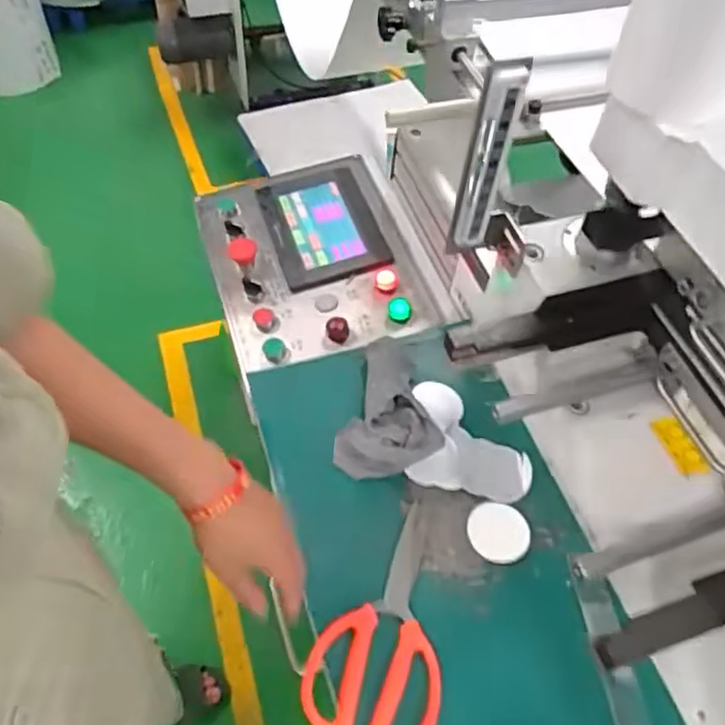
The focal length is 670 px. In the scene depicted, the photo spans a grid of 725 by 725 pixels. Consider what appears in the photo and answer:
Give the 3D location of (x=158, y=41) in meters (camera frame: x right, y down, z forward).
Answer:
(-0.690, -1.089, 2.258)

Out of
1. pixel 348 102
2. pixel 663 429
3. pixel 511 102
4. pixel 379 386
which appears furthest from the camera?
pixel 348 102

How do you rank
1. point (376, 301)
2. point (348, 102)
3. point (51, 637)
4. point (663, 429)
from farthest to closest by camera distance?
1. point (348, 102)
2. point (376, 301)
3. point (663, 429)
4. point (51, 637)

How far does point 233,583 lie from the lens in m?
0.51

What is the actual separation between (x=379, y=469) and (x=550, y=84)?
542 millimetres

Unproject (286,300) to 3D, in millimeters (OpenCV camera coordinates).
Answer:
(-98, -80, 862)

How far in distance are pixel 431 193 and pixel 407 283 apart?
0.433 feet

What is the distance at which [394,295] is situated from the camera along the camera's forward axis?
85.9cm

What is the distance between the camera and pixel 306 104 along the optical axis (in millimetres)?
2096

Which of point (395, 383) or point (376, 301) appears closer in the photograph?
point (395, 383)

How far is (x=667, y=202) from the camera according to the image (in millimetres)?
577

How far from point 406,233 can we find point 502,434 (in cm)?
34.1

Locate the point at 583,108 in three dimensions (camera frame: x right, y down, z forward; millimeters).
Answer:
(262, -300, 789)

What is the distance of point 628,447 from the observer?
2.136 ft

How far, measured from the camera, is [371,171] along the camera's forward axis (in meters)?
0.98

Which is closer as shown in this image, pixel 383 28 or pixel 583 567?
pixel 583 567

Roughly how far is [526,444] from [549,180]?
1.990 ft

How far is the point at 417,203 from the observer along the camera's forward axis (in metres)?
0.92

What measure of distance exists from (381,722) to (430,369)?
369 millimetres

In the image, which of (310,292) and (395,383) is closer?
(395,383)

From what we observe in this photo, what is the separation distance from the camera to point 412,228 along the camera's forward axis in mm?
926

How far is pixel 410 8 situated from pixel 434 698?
86.7 cm

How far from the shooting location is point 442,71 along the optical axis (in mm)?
837
